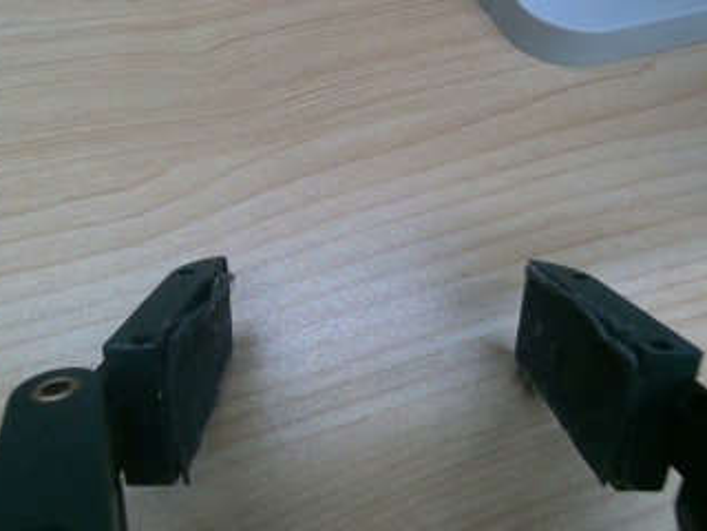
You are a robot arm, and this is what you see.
Q: Give me the depth of pixel <339, 290>. Measure in mm. A rough figure will do. Number only.
A: 115
Q: Pixel <102, 339> vs pixel <462, 164>: is the first one farther from the camera?
A: no
Q: Identify whichever of pixel <244, 228> and pixel <504, 51> lies farther from the camera.
A: pixel <504, 51>
Q: Distance from pixel <462, 164> to pixel <434, 348> (mm)? A rough figure will do. Number only.
A: 55
Q: How far does the camera sit from pixel <434, 348> (mm)? A rough figure will do. Number only.
A: 109
